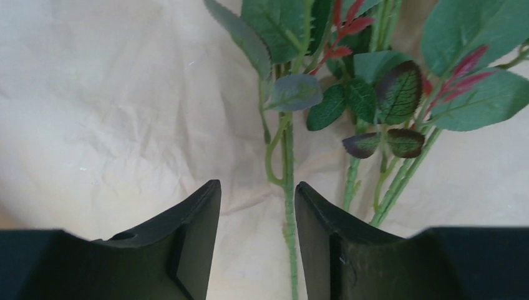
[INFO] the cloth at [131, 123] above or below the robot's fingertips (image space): above
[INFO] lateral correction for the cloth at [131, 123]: left
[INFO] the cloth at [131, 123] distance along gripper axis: 1.2 inches
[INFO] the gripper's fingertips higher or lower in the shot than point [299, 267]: higher
